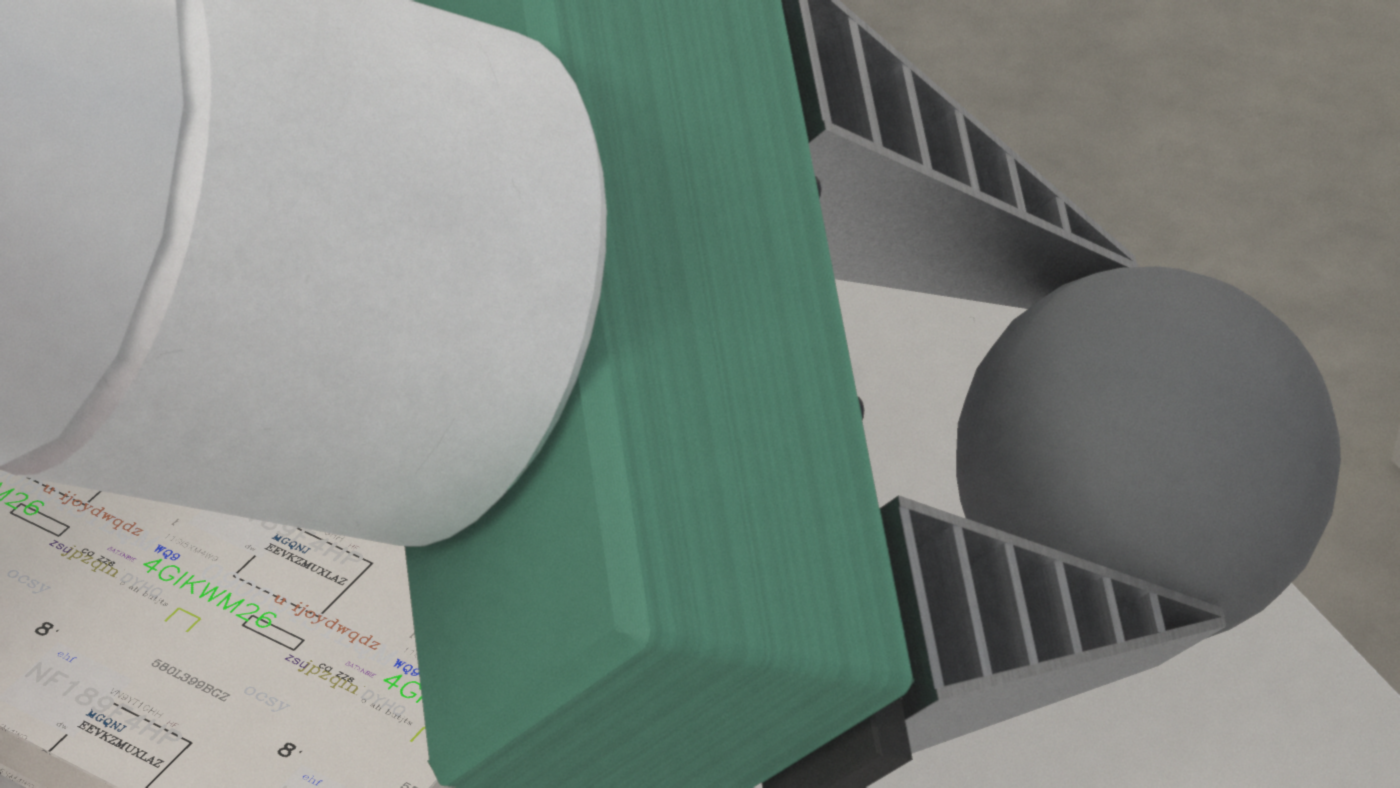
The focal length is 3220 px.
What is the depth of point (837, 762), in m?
0.404
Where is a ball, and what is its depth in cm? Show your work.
Location: (1155, 436)
Opposite edges: (991, 347), (1330, 517)
Apparent size = √((1330 - 991)² + (517 - 347)²) = 379 px
Physical size ≈ 5.5 cm
Depth = focal length · physical size / apparent size = 3220 · 5.5 / 379 = 46.7 cm
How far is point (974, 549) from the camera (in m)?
0.428
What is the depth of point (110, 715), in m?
0.742
